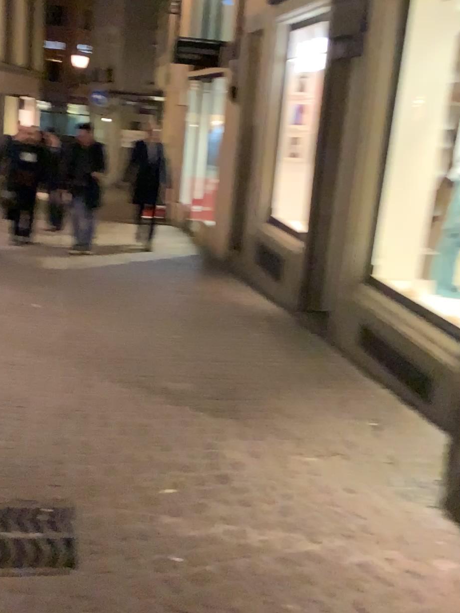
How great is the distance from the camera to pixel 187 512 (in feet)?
9.75

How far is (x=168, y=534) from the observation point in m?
2.79

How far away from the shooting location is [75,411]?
13.1 ft

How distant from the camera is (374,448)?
3.67 m

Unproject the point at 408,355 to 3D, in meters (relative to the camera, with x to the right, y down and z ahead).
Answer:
(0.97, 0.27, 4.42)

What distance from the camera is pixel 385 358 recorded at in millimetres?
4654

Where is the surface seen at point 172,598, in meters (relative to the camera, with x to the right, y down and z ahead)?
(-0.17, 0.88, 2.38)

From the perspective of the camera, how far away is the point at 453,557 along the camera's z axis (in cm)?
273

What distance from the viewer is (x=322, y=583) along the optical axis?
252 centimetres

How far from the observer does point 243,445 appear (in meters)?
3.68

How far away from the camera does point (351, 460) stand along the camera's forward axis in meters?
3.53
